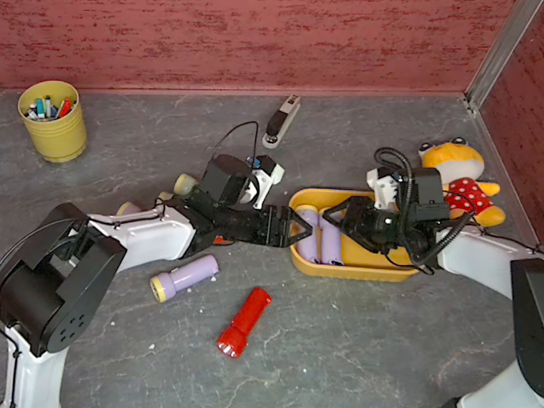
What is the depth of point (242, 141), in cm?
114.4
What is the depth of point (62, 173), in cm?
108.9
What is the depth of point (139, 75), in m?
1.23
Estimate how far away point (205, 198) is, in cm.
76.4
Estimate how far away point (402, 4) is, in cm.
107.3
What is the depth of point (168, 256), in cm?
67.8
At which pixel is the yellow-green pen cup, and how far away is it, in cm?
(50, 109), 106.5 cm
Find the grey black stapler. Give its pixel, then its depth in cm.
(276, 125), 111.5 cm
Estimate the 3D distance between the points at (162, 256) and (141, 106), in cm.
59.9
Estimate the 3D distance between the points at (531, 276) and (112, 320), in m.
0.65
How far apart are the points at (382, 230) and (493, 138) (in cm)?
57.4
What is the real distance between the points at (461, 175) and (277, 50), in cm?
46.2
